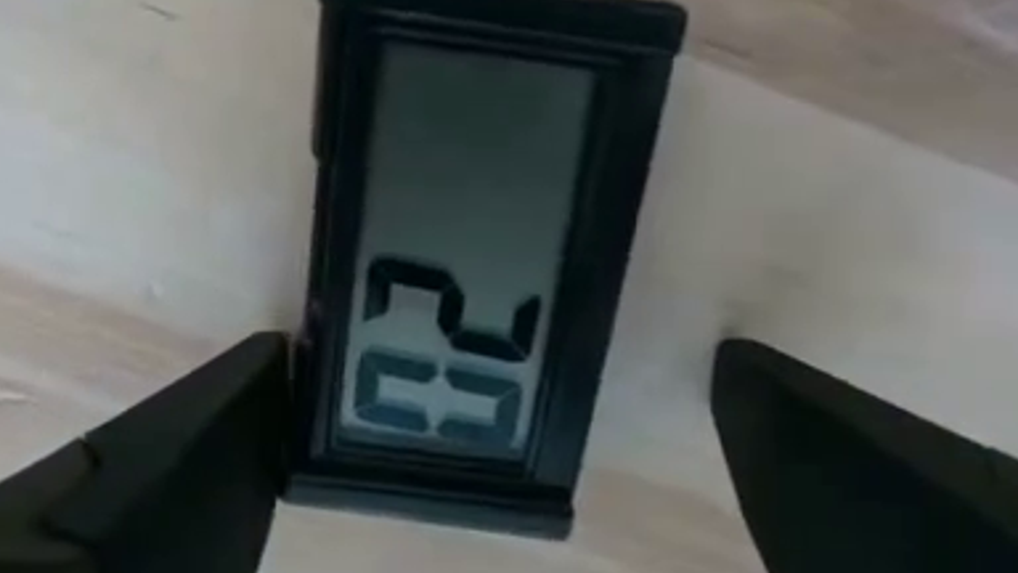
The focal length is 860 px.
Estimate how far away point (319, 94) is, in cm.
9.1
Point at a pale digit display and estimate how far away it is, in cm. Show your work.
Pixel: (486, 248)
Opposite edges: (313, 228), (623, 271)
Span in pixels = √((623 - 313)² + (271 - 228)²) = 313 px
Physical span ≈ 3.5 cm
Depth = focal length · physical span / span in pixels = 860 · 3.5 / 313 = 9.6 cm
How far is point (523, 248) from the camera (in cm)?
9.6
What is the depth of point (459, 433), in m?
0.104
